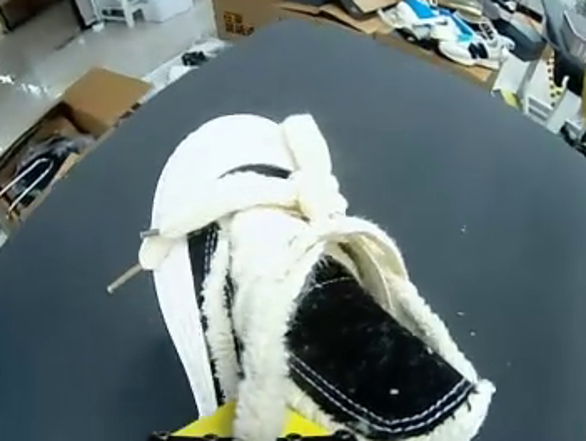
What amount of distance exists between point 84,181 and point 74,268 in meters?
0.126

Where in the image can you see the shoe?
[301,284]

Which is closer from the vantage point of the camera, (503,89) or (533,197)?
(533,197)

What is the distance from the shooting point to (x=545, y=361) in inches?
10.46

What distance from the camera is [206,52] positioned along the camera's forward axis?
58.34 inches

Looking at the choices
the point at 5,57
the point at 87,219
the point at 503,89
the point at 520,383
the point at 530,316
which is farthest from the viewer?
the point at 5,57

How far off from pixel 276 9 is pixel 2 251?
4.330 feet

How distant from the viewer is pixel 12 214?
90.9 cm

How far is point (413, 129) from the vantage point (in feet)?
1.428

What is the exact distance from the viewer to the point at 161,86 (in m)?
1.348

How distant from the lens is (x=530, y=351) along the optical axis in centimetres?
27.2

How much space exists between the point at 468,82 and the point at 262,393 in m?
0.604

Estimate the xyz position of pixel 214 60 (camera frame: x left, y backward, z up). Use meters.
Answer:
(0.121, -0.531, 0.267)

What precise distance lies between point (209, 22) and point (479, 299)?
2.604 m

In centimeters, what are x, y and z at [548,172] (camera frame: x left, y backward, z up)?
(-37.0, -41.1, 8.4)

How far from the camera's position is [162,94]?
1.574 ft

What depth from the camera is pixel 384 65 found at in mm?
526

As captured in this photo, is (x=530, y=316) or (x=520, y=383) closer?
(x=520, y=383)
